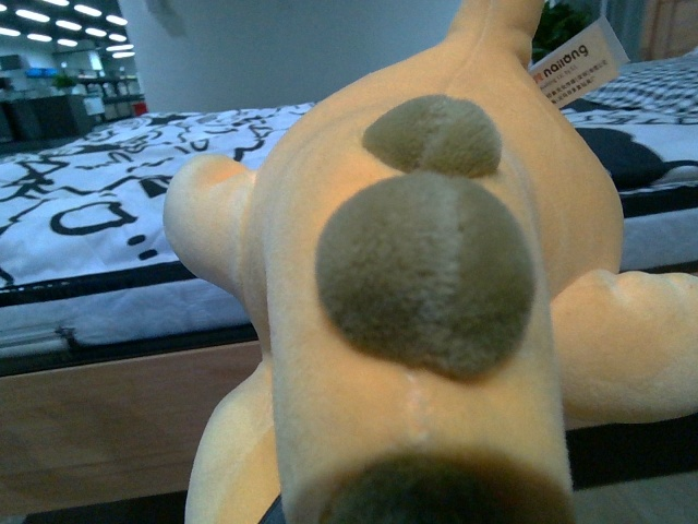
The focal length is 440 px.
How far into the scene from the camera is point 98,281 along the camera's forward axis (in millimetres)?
336

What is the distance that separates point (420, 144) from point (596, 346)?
2.90 inches

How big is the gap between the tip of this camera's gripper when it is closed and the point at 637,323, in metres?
0.062

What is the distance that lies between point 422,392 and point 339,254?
2.0cm

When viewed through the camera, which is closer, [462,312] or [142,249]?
[462,312]

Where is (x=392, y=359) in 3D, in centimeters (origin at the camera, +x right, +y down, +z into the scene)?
(0.6, 1.2, 5.6)

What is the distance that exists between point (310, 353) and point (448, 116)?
0.128ft

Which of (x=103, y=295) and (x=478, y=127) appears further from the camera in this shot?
(x=103, y=295)

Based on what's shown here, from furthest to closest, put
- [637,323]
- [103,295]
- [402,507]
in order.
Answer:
[103,295] > [637,323] > [402,507]

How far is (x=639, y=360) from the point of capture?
0.331ft

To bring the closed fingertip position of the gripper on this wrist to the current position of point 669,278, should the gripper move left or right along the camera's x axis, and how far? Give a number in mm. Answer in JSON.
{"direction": "right", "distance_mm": 76}

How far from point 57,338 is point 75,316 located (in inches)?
0.95

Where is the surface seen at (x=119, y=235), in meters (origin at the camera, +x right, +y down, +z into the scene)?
(-0.198, -0.028, 0.373)

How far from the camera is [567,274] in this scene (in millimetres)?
112

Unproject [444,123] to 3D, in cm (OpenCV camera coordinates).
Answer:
(1.4, -2.0, 6.2)

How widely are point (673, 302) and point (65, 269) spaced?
395 mm

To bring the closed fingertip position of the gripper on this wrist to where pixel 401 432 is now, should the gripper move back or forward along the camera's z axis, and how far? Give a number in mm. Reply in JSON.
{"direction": "back", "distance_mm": 49}

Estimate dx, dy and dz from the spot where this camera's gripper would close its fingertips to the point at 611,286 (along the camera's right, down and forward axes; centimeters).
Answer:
(5.9, -1.8, 0.9)

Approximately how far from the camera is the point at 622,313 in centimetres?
10.4

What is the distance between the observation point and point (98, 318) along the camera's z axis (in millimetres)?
338

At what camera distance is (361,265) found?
5.6cm

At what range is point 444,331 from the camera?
54 mm

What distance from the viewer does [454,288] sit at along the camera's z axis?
0.174 ft

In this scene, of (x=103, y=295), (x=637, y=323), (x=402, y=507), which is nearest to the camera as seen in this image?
(x=402, y=507)

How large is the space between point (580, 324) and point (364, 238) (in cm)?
7.5

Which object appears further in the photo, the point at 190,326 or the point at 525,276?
the point at 190,326

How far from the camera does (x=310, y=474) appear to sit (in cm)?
5.6
